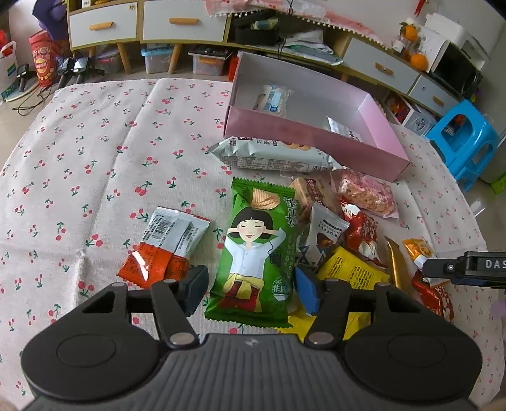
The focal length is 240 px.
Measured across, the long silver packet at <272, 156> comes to 3.0 cm.
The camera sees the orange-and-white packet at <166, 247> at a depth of 16.4 cm.
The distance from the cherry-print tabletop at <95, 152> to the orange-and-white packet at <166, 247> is 15.3 cm.
